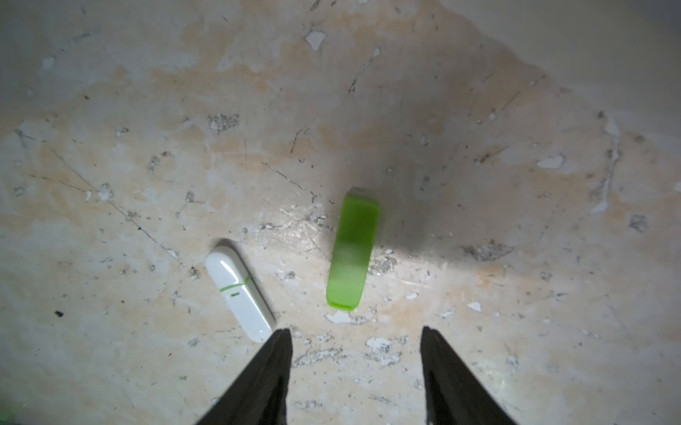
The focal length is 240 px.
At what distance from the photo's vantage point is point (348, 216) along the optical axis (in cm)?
10.7

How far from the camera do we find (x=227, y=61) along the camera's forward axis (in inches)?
3.85

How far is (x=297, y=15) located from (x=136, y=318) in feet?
0.600

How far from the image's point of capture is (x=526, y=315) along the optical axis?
0.127 metres

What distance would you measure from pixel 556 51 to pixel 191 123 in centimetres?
14.9

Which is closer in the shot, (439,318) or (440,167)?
(440,167)

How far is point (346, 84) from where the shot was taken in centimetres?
9.8

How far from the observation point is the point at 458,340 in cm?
13.6

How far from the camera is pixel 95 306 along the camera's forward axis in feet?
0.482

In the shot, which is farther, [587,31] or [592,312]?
[592,312]

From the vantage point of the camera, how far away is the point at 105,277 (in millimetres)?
139

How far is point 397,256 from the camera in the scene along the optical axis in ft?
0.396

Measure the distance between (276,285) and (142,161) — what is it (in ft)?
0.286

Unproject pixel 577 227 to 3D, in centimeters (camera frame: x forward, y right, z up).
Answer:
(11.0, 10.7, -0.8)

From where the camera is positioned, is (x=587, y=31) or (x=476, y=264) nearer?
(x=587, y=31)

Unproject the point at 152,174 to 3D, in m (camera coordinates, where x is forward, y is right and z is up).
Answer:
(0.116, -0.095, 0.015)

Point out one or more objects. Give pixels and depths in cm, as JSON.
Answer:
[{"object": "green flash drive", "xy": [351, 250], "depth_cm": 11.2}]

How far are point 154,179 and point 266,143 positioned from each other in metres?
0.061
